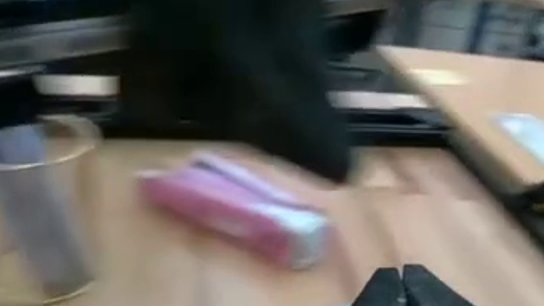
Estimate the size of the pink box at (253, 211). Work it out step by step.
True size ~ 15.4 cm
Opposite edges: (165, 171), (327, 245)
Size in pixels = sqrt((327 - 165)**2 + (245 - 171)**2) = 178 px
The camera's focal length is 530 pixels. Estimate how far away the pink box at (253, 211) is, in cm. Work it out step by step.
Distance from the camera = focal length * true size / size in pixels = 530 * 15.4 / 178 = 45.9 cm
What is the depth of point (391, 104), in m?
0.74
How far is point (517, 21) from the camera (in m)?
3.24
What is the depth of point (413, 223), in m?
0.50
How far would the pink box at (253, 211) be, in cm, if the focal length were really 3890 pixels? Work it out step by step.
Distance from the camera = focal length * true size / size in pixels = 3890 * 15.4 / 178 = 336.6 cm
